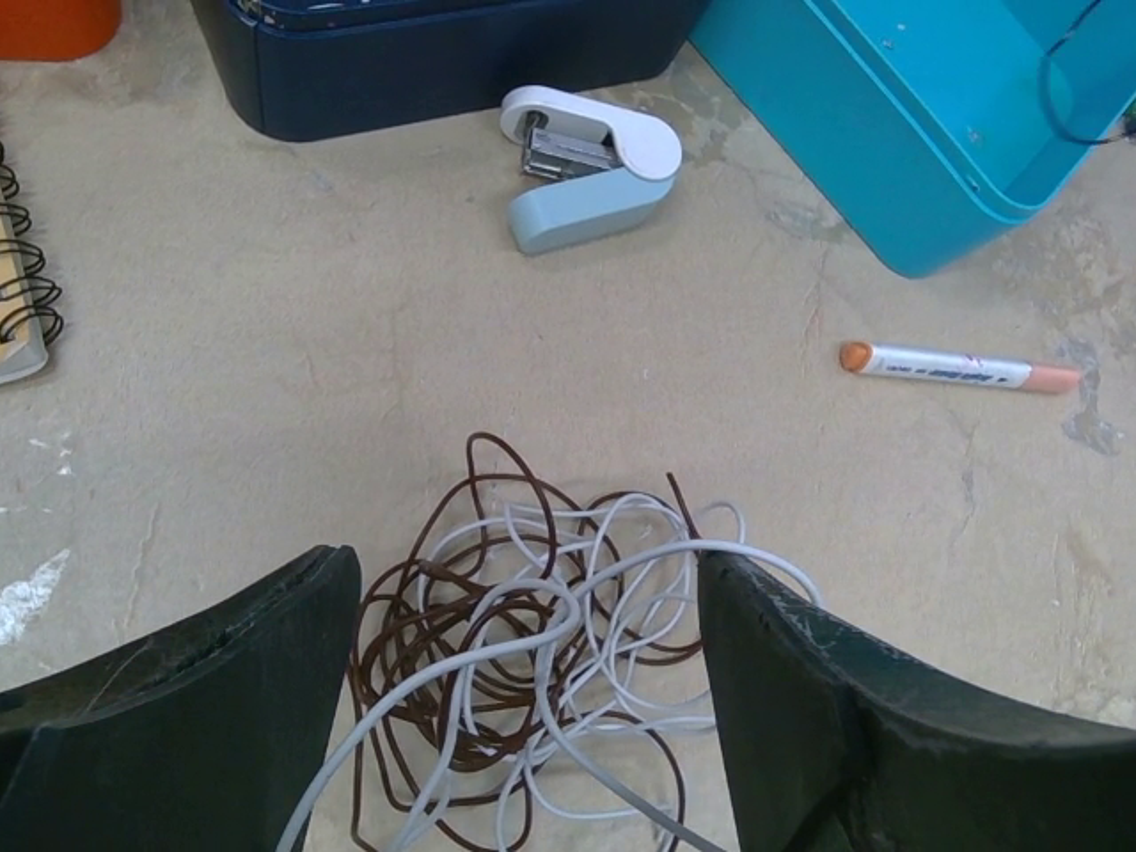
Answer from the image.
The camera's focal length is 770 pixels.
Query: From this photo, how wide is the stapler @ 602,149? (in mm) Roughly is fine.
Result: 58 mm
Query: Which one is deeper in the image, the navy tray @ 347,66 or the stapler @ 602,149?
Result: the stapler
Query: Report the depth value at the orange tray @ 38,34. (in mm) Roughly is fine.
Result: 233 mm
